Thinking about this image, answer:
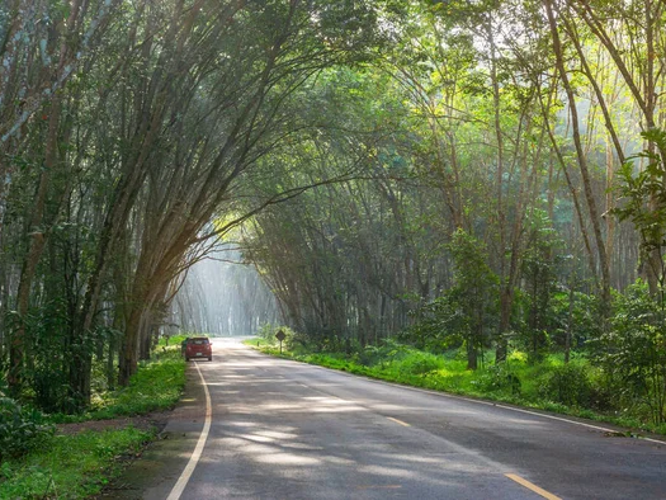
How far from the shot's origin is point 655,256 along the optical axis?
20473 millimetres

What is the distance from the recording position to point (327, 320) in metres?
54.2

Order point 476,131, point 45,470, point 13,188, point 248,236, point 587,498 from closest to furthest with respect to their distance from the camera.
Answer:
point 587,498 < point 45,470 < point 13,188 < point 476,131 < point 248,236

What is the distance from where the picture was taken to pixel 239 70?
863 inches

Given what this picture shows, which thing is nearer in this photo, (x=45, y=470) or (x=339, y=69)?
(x=45, y=470)

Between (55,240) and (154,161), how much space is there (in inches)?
216

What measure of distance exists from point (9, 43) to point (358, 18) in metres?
11.5

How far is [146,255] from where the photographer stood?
87.4 ft

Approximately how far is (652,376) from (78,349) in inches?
459

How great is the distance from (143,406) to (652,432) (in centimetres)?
1069

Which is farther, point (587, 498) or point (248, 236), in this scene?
point (248, 236)

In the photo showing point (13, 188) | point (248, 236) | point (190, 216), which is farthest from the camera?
point (248, 236)

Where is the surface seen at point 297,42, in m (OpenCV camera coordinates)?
(-0.94, -5.48, 21.33)

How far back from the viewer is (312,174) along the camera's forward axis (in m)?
39.2

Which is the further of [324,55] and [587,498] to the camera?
[324,55]

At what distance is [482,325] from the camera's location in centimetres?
2679

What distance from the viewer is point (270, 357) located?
54115 millimetres

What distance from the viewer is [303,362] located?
46715 millimetres

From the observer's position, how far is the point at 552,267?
84.3 ft

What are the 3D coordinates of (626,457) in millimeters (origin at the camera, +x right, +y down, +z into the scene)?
(3702, 2620, 10204)

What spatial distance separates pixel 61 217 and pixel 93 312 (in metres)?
2.32

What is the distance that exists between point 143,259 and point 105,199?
3790 millimetres

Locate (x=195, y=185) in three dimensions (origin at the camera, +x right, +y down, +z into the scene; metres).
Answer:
(-5.43, -2.54, 31.99)
